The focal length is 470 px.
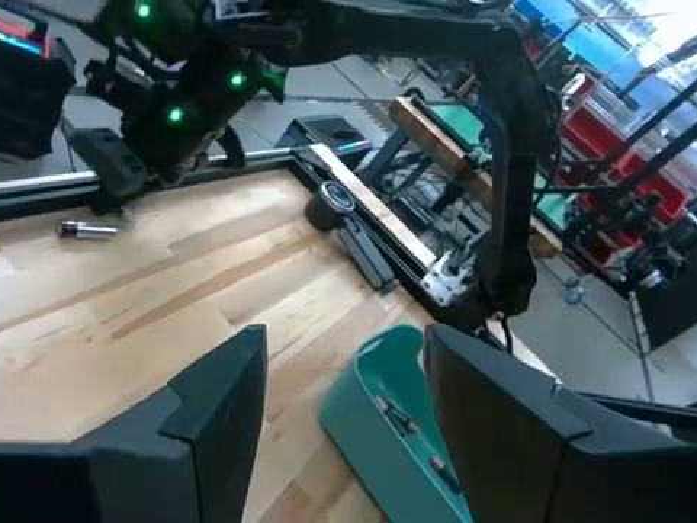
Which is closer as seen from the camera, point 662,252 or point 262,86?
point 262,86

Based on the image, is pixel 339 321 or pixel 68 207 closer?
pixel 68 207

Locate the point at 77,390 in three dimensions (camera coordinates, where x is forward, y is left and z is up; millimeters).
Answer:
(322, 196, -93)

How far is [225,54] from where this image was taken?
1.219 feet

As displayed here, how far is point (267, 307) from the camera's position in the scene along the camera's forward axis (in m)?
0.513

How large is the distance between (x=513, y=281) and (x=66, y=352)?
54.3 cm

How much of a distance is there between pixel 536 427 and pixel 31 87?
5.754ft

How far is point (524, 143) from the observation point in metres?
0.498

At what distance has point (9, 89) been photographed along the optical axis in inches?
53.45

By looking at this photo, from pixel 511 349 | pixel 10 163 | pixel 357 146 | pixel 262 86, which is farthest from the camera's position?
pixel 357 146

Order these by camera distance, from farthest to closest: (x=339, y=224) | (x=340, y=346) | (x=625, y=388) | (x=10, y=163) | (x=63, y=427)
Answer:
(x=625, y=388) > (x=10, y=163) > (x=339, y=224) > (x=340, y=346) > (x=63, y=427)

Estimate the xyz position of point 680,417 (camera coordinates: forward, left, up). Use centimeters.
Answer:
(63.8, -42.7, -20.2)

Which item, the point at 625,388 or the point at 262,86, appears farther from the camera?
the point at 625,388

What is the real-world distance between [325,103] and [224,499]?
4.061 meters

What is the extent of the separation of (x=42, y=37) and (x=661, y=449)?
5.964 feet

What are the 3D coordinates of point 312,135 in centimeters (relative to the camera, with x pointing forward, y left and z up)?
(186.2, 14.5, 49.7)

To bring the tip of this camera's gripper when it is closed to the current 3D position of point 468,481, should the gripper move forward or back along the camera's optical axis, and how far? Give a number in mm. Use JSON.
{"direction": "back", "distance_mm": 23}

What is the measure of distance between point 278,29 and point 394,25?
0.102 metres

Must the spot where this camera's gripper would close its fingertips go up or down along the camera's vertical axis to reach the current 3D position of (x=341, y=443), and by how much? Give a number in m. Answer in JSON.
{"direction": "down", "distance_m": 0.147}

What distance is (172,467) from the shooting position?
49 millimetres

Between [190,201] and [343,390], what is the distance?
11.65 inches

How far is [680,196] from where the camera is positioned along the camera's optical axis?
12.770 feet

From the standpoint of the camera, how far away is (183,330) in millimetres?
419

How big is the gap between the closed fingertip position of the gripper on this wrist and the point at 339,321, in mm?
469

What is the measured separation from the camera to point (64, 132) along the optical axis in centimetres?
177.3

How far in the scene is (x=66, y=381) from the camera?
1.055 ft

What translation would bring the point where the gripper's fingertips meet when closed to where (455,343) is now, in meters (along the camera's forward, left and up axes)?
(-0.015, -0.020, 0.004)
